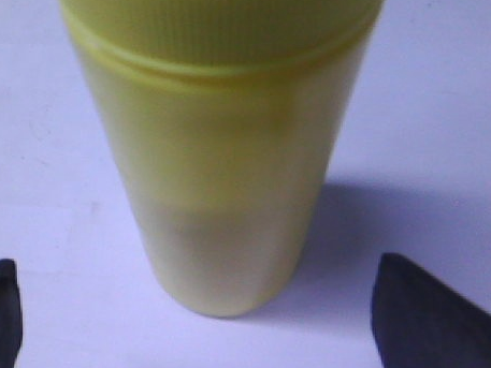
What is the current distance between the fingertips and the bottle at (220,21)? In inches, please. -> 2.4 in
